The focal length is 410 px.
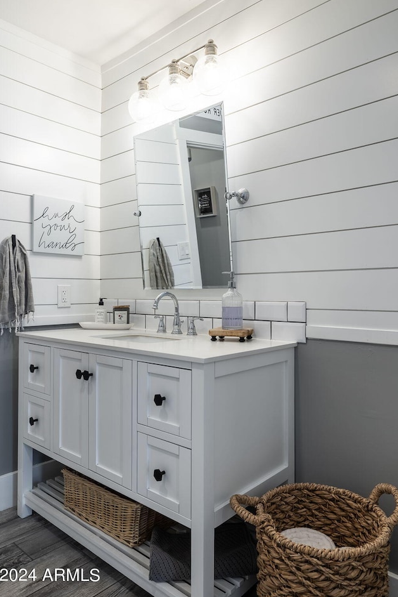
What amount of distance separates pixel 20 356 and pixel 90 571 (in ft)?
3.14

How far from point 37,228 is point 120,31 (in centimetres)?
109

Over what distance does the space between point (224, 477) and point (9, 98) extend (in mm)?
1967

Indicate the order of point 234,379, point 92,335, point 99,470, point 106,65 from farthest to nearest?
point 106,65
point 92,335
point 99,470
point 234,379

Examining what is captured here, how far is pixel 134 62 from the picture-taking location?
224 centimetres

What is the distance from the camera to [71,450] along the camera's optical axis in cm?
167

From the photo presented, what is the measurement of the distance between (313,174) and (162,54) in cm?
114

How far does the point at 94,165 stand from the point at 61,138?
0.80 feet

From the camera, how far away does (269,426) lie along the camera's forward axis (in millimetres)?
1459

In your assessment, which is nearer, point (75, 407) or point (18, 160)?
point (75, 407)

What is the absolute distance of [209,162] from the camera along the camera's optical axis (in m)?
1.81

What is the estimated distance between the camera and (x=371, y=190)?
4.52 feet

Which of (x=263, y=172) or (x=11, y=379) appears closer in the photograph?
(x=263, y=172)

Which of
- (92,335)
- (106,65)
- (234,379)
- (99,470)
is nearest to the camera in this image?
(234,379)

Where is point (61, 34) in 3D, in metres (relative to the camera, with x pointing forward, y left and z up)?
(2.12, 0.70, 1.35)

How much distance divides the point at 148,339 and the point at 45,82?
4.80ft

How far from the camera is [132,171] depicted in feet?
7.39

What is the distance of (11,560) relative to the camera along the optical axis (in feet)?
5.16

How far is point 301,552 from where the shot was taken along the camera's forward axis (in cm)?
105

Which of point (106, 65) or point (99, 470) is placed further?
point (106, 65)

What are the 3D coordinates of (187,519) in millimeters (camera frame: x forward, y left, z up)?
(1205, 32, -643)

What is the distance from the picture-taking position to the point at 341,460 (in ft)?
4.80

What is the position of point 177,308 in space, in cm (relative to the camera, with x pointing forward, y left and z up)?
(193, 10, -5)
